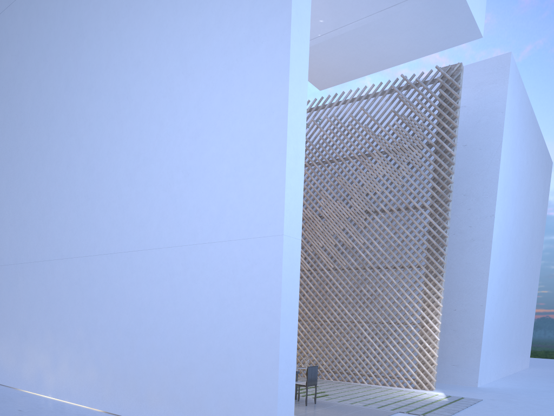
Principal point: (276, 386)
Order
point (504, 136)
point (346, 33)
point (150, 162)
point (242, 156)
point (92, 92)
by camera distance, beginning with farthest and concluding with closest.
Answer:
point (504, 136) > point (346, 33) > point (92, 92) > point (150, 162) > point (242, 156)

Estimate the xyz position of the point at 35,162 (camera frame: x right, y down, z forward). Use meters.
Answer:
(-2.36, -2.20, 4.37)

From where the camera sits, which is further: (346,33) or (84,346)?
(346,33)

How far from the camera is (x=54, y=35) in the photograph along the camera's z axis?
13.0 feet

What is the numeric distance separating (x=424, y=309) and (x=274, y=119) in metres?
4.11

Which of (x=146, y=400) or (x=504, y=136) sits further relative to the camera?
(x=504, y=136)

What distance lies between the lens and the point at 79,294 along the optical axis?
13.5ft

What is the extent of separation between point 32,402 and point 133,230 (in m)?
2.07

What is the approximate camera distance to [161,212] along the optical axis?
3327 millimetres

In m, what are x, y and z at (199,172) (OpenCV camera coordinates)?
(-0.53, -1.47, 3.05)

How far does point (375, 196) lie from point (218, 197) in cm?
525

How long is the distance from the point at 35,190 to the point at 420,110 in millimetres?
4811

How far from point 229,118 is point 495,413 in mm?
3764

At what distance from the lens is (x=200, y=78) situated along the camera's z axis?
297cm

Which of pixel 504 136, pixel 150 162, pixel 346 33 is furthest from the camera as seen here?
pixel 504 136

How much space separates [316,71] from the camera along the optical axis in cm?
552

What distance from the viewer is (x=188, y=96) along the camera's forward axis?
305 cm

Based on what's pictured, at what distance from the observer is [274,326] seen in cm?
279

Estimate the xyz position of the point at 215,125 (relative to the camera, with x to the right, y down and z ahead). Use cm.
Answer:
(-40, -172, 293)

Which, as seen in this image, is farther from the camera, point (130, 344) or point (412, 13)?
point (412, 13)

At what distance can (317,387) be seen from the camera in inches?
239

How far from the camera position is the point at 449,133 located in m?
5.74

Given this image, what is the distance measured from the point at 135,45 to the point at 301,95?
1593 mm
